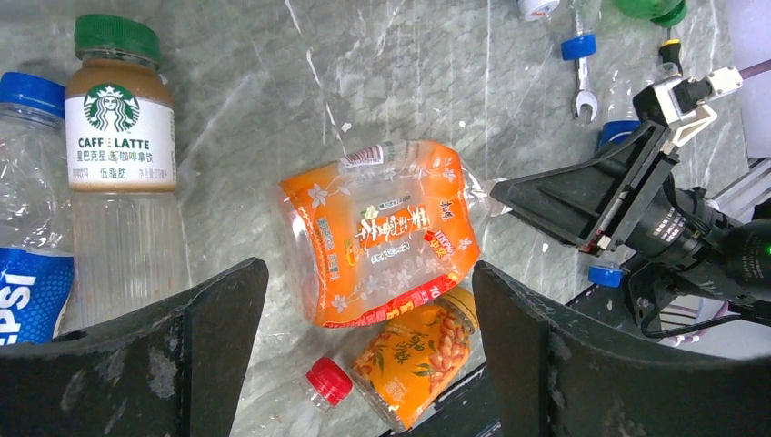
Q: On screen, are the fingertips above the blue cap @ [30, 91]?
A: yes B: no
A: B
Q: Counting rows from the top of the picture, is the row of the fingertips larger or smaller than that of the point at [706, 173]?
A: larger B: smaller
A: A
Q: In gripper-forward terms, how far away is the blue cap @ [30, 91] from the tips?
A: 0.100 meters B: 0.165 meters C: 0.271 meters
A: A
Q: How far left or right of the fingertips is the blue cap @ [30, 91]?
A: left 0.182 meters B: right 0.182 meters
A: A
